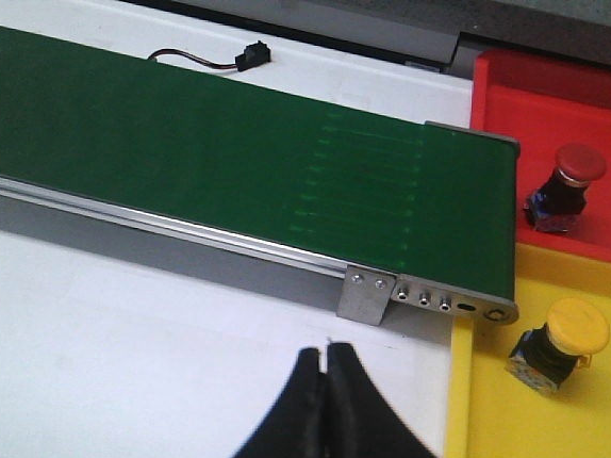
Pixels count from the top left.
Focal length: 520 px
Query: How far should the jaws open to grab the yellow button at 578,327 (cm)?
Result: It measures about 4cm.
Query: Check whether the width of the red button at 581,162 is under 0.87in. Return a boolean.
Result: false
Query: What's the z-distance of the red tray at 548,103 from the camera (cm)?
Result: I'd say 56cm.
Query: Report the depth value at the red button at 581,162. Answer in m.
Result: Looks like 0.40m.
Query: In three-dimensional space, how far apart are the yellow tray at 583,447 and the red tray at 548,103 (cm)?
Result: Approximately 36cm.
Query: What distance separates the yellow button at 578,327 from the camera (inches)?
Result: Maybe 13in.
